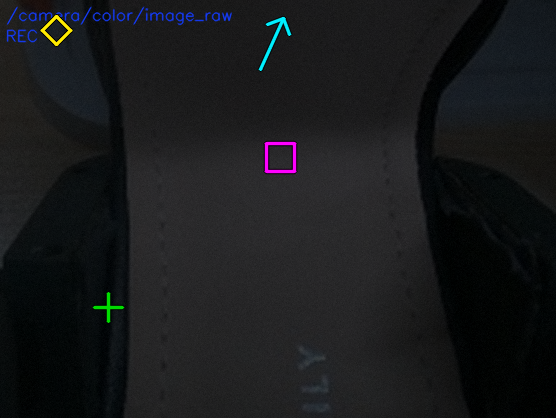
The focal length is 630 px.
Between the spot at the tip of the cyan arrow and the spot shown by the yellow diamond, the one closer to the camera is the spot at the tip of the cyan arrow.
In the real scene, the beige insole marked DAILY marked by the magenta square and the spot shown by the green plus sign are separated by 3 centimetres, point to point.
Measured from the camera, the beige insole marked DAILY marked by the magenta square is 9 centimetres away.
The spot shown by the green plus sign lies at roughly 8 centimetres from the camera.
